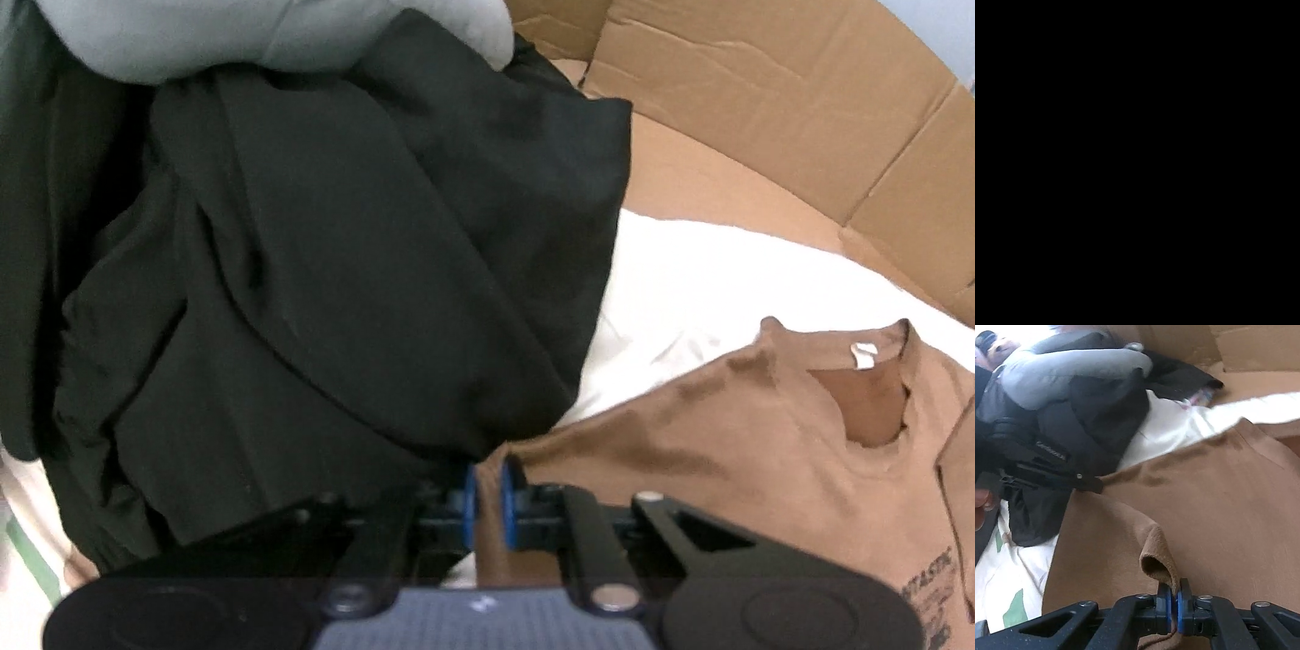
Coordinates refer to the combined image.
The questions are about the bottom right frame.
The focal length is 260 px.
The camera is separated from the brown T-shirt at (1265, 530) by 17.2 cm.
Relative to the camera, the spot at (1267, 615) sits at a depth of 6.9 cm.
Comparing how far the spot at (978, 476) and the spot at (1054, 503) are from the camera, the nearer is the spot at (978, 476).
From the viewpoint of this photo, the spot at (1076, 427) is 31.0 cm away.
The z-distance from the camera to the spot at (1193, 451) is 27.0 cm.
